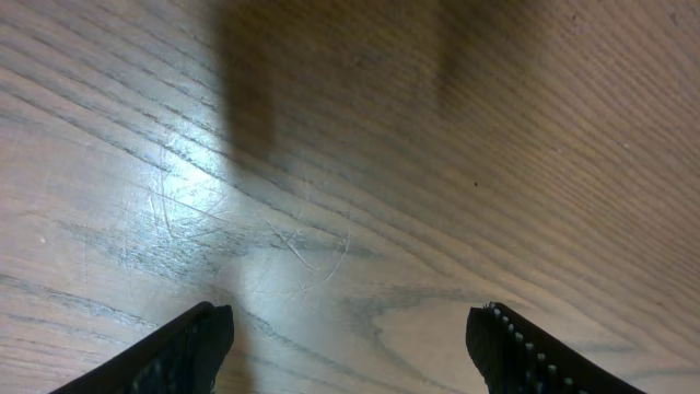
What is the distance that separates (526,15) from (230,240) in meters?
0.148

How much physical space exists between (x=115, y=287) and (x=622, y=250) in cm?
25.9

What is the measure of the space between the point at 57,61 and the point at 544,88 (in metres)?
0.179

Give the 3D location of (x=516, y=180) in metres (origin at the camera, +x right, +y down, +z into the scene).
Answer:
(0.077, -0.008, 0.165)

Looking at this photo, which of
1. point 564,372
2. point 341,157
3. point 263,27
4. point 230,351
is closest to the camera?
point 564,372

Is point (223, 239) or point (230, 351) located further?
point (230, 351)

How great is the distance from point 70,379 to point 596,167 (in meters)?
0.272

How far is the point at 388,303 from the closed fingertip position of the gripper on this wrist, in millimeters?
92

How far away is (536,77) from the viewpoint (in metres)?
0.145

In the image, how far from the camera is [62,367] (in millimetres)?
164

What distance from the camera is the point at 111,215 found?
13.8 centimetres

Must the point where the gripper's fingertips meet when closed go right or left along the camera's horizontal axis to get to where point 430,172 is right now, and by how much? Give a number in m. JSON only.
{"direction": "right", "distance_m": 0.035}

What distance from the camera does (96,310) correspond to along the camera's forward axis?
0.507 feet

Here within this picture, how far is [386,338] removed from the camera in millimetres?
194

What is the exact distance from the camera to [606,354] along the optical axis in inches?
9.39

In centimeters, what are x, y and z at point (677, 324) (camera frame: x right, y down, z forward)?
(22.0, 8.6, 23.8)

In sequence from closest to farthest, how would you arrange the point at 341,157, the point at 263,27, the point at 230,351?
the point at 263,27, the point at 341,157, the point at 230,351

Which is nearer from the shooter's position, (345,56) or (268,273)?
(345,56)

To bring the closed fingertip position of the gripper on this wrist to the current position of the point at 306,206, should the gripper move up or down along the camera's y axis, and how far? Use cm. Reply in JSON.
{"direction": "up", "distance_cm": 3.0}

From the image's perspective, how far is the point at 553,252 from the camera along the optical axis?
0.189 metres

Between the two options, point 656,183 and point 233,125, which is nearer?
point 233,125

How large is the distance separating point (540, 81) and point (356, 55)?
7.9 cm

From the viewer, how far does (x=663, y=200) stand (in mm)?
188

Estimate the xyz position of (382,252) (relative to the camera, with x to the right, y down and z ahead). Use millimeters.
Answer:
(14, 26, 168)

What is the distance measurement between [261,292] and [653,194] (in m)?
0.207

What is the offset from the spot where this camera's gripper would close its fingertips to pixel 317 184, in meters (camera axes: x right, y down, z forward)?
(-0.013, -0.039, 0.053)

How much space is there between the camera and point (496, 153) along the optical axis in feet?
0.515
